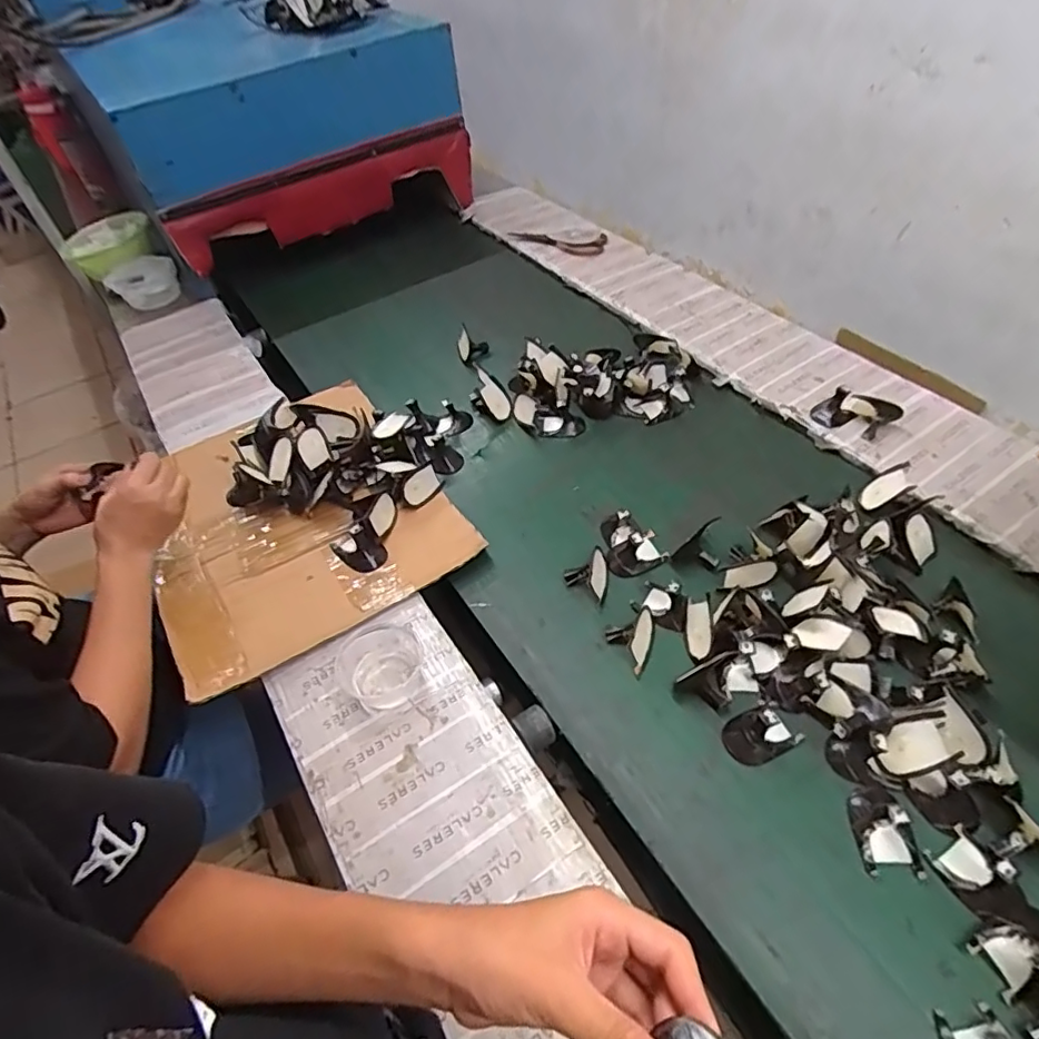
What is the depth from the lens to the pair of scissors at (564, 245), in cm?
132.2
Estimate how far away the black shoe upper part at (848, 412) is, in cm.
86.9
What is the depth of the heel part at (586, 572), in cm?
74.6
